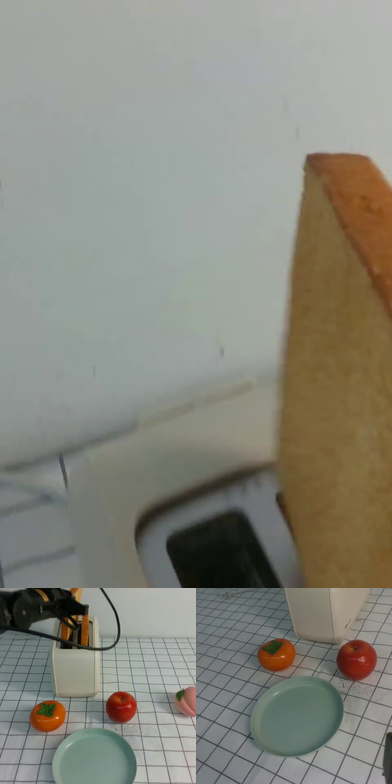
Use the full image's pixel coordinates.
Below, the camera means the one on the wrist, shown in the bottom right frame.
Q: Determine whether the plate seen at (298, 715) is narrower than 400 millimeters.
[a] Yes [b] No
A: a
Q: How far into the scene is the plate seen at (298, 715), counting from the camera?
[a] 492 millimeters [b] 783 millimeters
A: a
